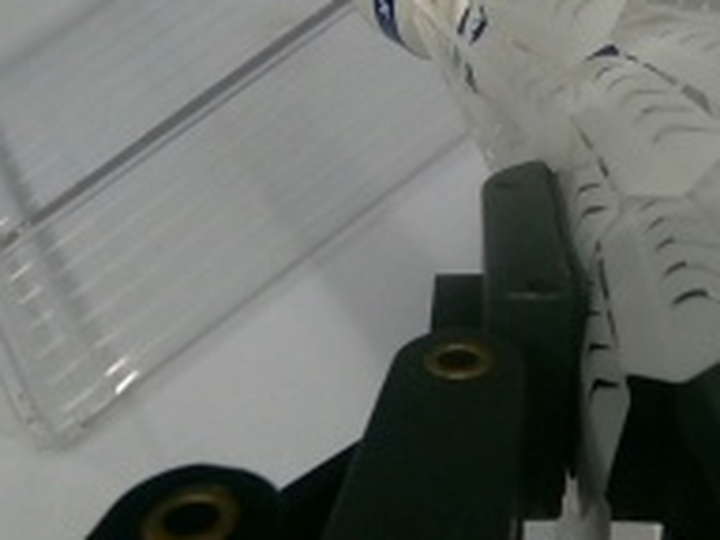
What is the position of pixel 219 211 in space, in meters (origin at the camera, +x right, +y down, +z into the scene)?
(-0.042, -0.018, 0.259)

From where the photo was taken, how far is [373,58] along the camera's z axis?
0.866 feet

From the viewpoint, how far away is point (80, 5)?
0.321m

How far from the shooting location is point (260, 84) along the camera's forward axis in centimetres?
27.5

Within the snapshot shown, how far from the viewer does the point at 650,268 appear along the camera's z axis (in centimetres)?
8.2

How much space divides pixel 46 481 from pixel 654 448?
0.673 ft

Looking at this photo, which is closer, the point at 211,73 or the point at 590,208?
the point at 590,208

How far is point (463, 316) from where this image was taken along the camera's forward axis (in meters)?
0.089

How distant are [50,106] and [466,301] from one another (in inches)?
9.83

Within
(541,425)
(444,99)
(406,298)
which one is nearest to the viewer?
(541,425)

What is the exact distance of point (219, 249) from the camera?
25.4 cm

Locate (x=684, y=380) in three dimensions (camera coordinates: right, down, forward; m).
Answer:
(0.029, 0.010, 0.070)

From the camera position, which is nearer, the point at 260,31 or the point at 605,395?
the point at 605,395

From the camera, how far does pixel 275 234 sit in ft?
0.817

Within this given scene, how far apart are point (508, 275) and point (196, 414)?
0.551 feet

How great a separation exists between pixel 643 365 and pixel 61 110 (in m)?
0.268

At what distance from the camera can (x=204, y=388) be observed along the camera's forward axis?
0.237m

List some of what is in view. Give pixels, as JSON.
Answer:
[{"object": "shuttlecock", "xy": [639, 140]}]
